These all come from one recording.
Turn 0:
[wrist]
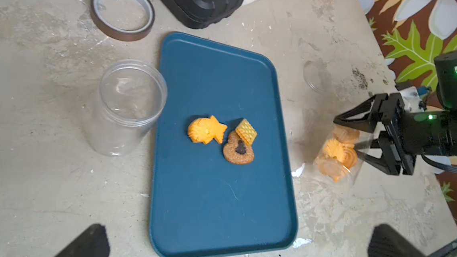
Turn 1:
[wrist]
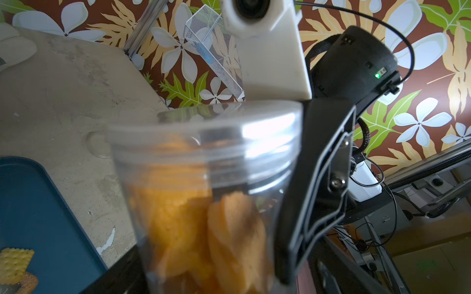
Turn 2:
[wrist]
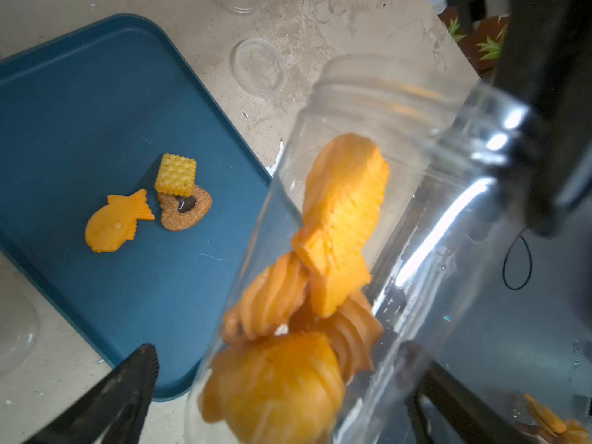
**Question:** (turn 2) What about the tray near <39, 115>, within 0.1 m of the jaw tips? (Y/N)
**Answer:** N

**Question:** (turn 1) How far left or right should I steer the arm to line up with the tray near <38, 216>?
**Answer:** 0.320 m to the left

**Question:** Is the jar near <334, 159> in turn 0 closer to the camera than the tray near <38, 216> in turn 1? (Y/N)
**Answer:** N

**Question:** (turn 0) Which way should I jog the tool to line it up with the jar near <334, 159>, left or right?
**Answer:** Right

